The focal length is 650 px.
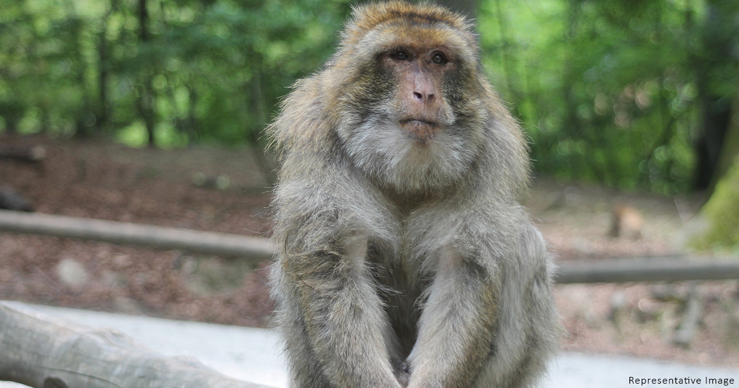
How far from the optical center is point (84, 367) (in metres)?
3.04

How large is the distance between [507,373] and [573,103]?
475 inches

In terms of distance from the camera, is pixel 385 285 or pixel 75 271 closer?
pixel 385 285

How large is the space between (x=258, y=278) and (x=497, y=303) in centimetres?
483

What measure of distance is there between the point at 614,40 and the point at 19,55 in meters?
10.5

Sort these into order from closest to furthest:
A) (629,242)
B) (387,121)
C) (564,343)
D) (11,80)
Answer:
(387,121) < (564,343) < (629,242) < (11,80)

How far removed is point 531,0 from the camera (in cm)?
1545

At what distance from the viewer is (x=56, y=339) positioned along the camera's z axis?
3.10 metres

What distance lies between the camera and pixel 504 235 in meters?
3.03

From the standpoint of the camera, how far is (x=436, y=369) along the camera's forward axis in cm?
288

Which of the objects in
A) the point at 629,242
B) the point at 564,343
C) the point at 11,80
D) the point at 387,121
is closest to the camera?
the point at 387,121

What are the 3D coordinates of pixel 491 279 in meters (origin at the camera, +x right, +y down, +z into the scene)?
(0.56, 0.39, 3.00)

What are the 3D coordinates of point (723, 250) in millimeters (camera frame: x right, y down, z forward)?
(4278, 681, 7918)

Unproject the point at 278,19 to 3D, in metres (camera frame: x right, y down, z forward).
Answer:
(-1.08, -2.07, 7.77)

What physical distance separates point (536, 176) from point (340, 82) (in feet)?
32.1

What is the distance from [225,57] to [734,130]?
24.9ft

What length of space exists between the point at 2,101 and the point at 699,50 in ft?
41.2

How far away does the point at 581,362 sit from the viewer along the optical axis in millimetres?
5305

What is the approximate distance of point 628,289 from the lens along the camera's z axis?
7672mm

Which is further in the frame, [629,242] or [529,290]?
[629,242]

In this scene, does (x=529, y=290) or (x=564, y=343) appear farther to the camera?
(x=564, y=343)

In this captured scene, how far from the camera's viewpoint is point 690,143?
14977mm

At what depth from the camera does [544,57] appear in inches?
554
